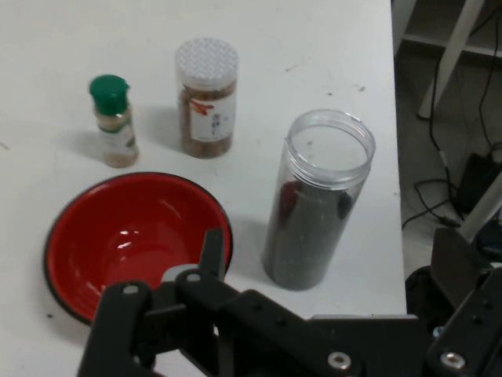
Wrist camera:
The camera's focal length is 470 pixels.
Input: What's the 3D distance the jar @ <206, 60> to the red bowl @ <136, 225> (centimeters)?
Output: Around 17.5 centimeters
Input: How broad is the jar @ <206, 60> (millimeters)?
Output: Around 59 millimeters
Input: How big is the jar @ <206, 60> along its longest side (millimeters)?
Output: Around 129 millimeters
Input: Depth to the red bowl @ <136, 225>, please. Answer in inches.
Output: Around 18.1 inches
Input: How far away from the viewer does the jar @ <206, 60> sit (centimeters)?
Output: Around 46.8 centimeters
